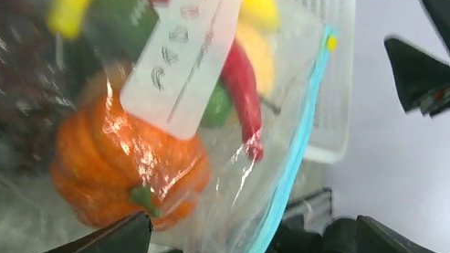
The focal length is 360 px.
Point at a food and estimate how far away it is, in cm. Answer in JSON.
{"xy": [118, 167], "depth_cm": 16.3}
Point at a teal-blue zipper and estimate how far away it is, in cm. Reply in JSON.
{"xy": [264, 236], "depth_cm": 20.9}
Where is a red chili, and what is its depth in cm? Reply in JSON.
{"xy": [237, 74], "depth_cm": 19.8}
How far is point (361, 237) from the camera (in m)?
0.14
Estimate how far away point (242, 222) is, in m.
0.20
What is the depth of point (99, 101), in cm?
16.0
